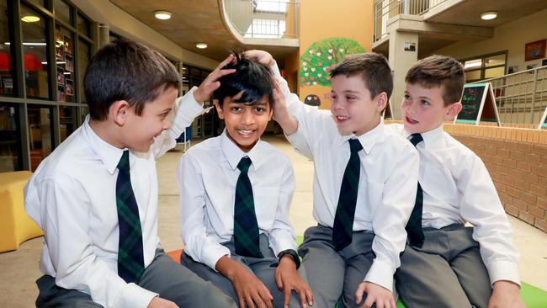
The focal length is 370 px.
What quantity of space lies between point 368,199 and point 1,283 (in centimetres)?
196

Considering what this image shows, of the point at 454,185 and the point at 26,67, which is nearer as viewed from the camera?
the point at 454,185

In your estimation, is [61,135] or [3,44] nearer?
[3,44]

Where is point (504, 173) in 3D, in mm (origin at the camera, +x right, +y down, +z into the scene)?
(2045, 175, 3252)

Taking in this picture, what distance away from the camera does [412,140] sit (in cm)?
154

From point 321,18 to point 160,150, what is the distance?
31.2 ft

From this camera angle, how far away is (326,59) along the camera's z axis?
10.0 m

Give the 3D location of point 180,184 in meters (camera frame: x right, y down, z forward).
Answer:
(-0.35, 0.11, 1.37)

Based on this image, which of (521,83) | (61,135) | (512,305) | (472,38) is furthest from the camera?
(472,38)

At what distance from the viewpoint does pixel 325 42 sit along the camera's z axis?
10047 mm

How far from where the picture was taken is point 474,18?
7734mm

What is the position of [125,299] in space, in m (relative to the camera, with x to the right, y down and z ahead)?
(-0.41, 0.40, 1.02)

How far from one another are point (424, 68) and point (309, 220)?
198 centimetres

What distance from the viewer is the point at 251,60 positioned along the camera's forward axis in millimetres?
1408

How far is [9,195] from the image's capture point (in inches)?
93.4

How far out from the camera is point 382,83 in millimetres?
1450

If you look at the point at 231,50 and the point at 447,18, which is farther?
the point at 447,18

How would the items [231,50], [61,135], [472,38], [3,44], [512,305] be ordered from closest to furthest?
[512,305], [231,50], [3,44], [61,135], [472,38]

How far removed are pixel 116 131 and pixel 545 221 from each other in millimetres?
3105

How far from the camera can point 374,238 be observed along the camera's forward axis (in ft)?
4.43

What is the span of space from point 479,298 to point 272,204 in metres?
0.78

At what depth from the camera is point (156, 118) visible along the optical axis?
1146mm

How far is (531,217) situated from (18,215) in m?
3.81
